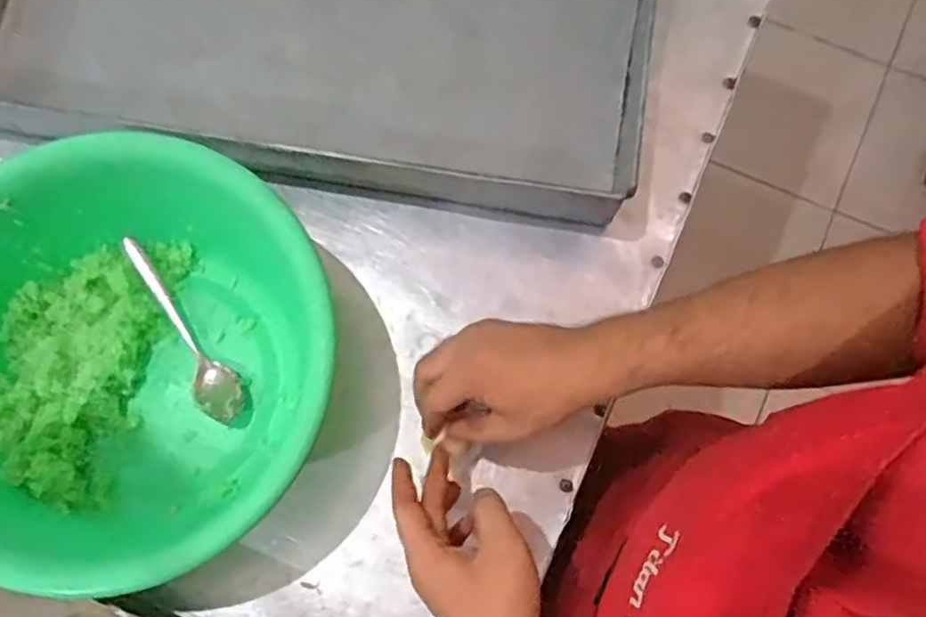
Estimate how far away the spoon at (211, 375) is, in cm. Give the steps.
Opposite edges: (132, 237), (220, 423)
Actual span across the line of sight ≈ 17.1 cm
Apparent span = √((220 − 132)² + (423 − 237)²) = 206 px
Focal length ≈ 670 px
Depth = focal length × actual span ÷ apparent span = 670 × 17.1 ÷ 206 = 55.6 cm
